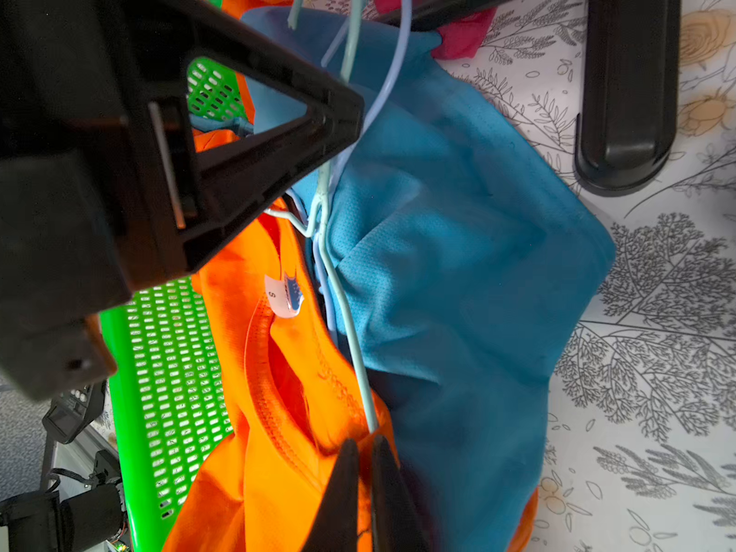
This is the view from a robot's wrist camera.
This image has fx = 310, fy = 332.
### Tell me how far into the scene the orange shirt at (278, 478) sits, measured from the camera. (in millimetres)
Somewhere near 158 mm.

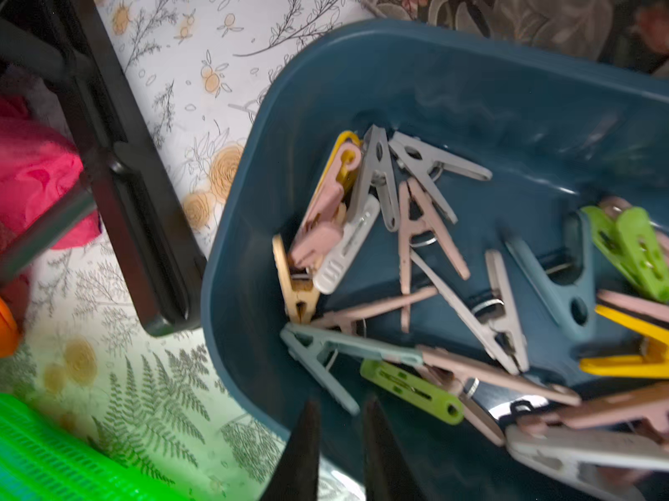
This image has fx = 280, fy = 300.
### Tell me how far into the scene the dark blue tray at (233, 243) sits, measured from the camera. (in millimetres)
Somewhere near 134 mm.

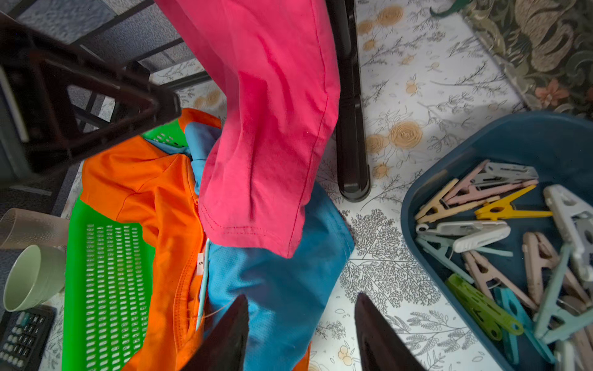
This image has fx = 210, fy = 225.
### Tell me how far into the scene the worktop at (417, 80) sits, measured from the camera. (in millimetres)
Somewhere near 291 mm.

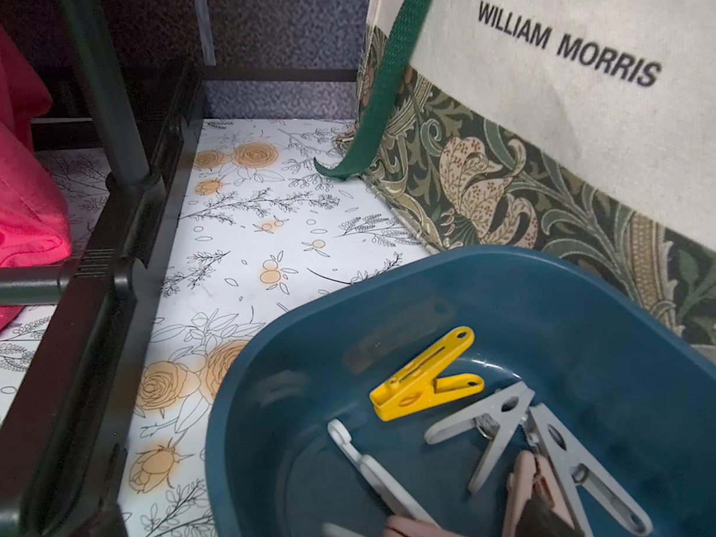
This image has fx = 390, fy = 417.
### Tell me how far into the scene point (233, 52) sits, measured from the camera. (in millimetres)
Somewhere near 396 mm.

